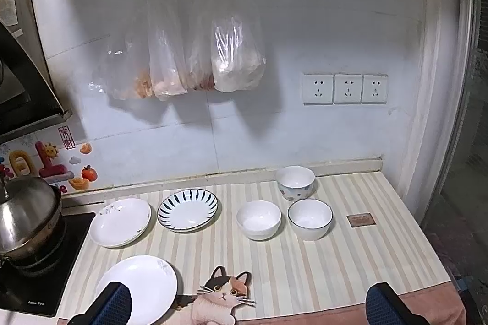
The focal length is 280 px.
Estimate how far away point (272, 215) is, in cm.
77.2
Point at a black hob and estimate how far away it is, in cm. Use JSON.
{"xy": [30, 294], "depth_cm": 60.4}
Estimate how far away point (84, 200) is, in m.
0.91
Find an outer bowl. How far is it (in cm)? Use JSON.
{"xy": [259, 217], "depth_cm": 78.7}
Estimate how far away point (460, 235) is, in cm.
69.2
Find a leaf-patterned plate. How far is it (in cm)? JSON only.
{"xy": [190, 209], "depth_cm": 84.4}
